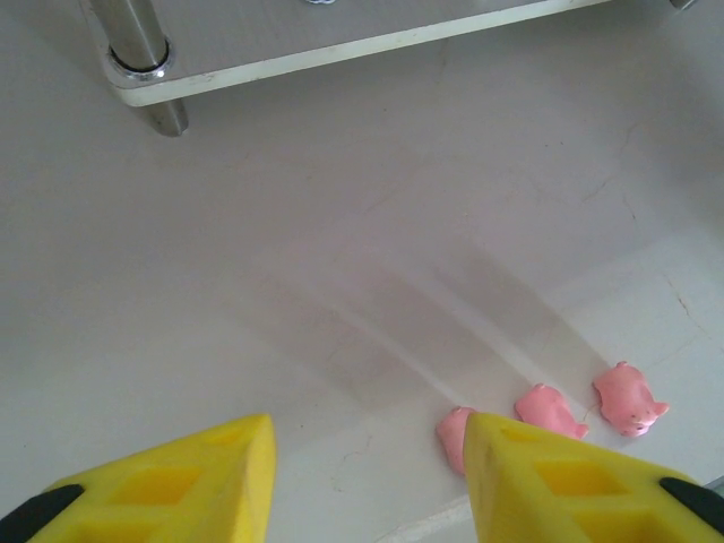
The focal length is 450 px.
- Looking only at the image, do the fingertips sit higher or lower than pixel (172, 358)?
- Lower.
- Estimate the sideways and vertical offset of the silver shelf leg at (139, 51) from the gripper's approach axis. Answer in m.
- 0.108 m left, then 0.075 m up.
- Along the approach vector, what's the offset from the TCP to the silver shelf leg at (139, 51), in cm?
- 16.3 cm.
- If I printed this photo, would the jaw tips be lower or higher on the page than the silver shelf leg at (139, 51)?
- Lower.
